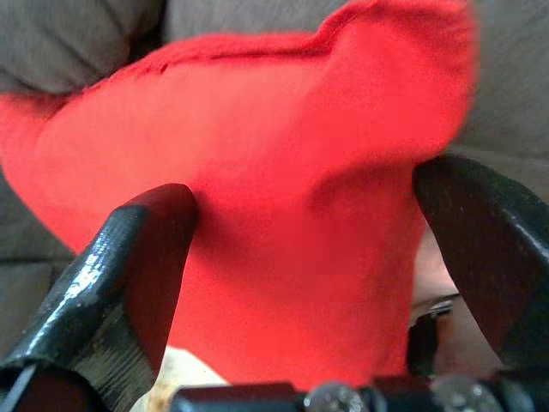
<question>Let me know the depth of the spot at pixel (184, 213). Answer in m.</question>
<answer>0.087</answer>
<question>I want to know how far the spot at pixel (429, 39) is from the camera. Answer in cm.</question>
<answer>7.9</answer>
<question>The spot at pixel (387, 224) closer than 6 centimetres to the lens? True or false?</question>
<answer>false</answer>
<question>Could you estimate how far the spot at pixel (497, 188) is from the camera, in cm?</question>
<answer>7.1</answer>
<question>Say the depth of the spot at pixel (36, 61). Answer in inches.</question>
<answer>6.5</answer>
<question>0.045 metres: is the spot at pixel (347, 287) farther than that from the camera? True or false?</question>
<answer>true</answer>
